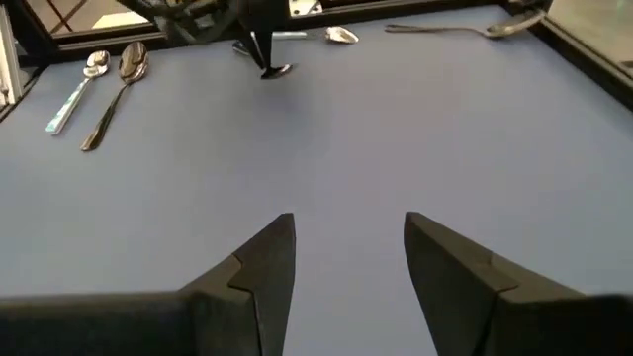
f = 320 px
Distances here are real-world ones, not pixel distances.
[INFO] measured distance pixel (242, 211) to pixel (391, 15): 15.8 inches
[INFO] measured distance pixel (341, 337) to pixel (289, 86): 11.6 inches
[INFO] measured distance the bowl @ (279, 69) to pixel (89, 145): 9.6 inches
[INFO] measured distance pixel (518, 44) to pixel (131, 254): 19.9 inches
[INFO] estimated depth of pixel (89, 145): 14.1 inches
